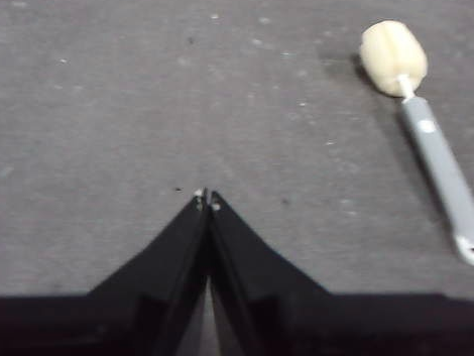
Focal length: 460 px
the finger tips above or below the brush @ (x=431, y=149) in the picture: below
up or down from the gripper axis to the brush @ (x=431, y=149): down
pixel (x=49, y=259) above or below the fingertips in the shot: below
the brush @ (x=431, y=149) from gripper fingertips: 27.1 cm
